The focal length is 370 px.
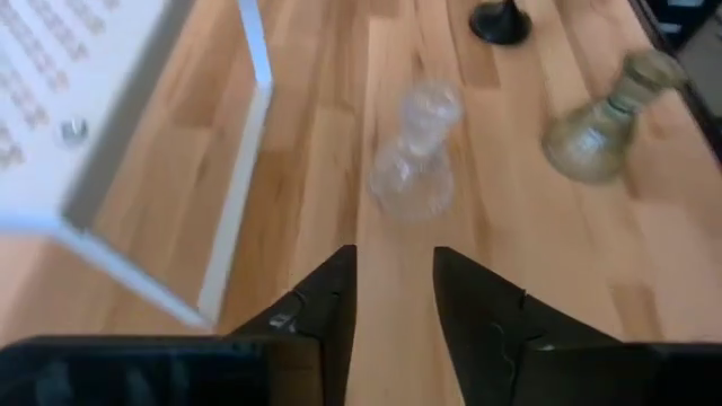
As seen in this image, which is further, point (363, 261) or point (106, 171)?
point (363, 261)

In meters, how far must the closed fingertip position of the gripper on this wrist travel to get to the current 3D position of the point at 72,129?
0.111

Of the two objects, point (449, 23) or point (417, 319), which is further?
point (449, 23)

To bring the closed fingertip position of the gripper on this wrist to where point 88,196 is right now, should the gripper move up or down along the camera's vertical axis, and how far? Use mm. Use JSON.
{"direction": "up", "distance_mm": 22}

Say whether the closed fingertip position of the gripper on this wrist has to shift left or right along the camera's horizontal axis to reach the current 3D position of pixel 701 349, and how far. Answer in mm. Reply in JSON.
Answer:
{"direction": "right", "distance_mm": 22}

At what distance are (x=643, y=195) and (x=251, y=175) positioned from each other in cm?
32.1

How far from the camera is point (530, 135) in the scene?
1.068ft

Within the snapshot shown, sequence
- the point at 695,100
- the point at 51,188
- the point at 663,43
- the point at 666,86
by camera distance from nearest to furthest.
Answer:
the point at 51,188, the point at 666,86, the point at 695,100, the point at 663,43

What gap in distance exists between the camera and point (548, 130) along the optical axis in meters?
0.321

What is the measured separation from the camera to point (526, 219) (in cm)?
28.2

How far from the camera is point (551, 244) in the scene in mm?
273

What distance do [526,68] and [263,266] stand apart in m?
0.321

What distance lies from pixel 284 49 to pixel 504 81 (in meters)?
0.222

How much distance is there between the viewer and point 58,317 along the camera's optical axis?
23.0 cm

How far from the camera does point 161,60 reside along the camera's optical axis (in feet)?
0.470

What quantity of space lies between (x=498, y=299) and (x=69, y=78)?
153 millimetres

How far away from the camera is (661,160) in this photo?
318mm

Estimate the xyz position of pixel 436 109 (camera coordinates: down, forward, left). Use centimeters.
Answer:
(-5.7, 21.6, -4.3)

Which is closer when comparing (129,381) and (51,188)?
(129,381)

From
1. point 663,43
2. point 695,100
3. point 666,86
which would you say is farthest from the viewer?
point 663,43

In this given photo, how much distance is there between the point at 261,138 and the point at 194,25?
17.5 cm

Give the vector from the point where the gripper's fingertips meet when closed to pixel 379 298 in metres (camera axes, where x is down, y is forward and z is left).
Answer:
(0.043, 0.137, -0.001)

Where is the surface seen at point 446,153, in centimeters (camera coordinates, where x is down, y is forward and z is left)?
(-4.5, 31.1, -7.0)

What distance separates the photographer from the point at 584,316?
0.808 ft

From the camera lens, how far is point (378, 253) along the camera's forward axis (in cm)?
26.3

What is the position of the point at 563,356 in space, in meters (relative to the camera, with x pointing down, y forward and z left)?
(0.020, 0.048, -0.027)

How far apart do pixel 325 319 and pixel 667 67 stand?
29.6cm
